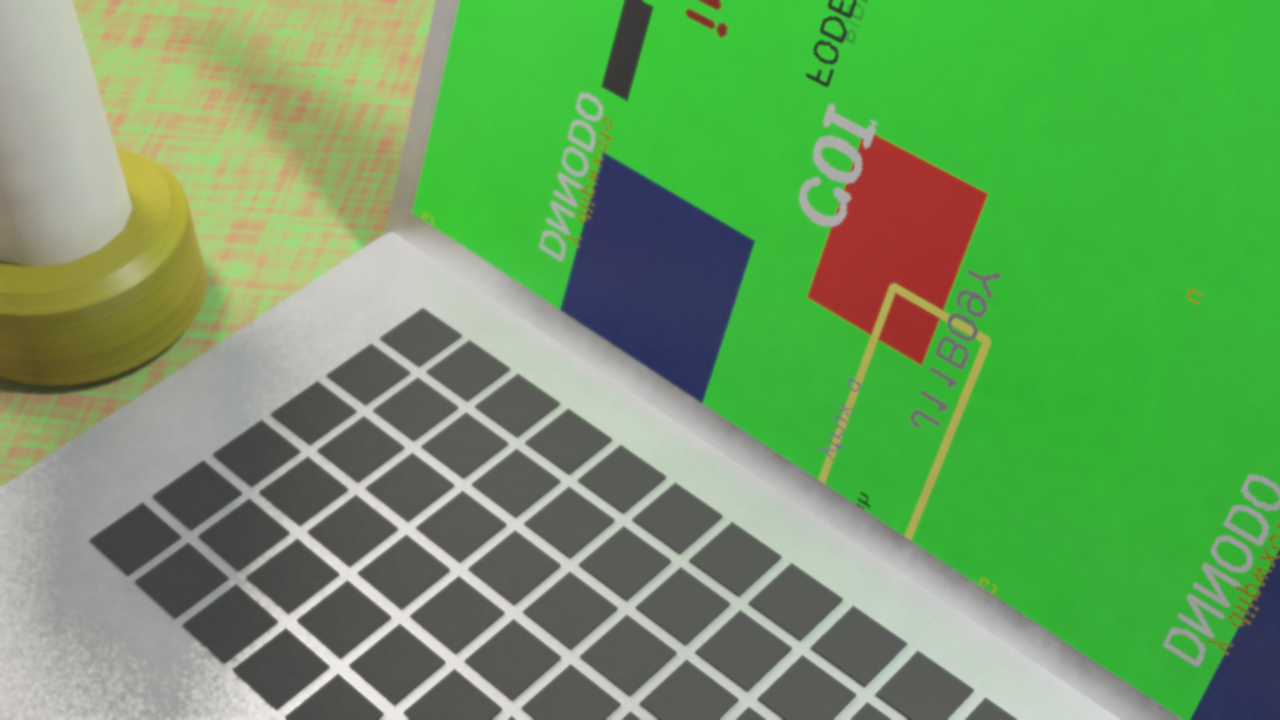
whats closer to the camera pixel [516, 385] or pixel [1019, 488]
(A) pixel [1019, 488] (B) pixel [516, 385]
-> (A) pixel [1019, 488]
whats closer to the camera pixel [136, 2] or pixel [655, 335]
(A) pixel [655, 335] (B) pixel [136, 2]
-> (A) pixel [655, 335]
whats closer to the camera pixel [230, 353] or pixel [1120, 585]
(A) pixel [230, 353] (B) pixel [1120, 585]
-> (B) pixel [1120, 585]
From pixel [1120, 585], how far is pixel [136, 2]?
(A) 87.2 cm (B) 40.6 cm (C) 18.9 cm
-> (B) 40.6 cm
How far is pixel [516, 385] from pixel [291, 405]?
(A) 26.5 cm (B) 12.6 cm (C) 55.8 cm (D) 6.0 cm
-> (D) 6.0 cm
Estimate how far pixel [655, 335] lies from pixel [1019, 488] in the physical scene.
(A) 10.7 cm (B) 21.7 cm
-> (A) 10.7 cm
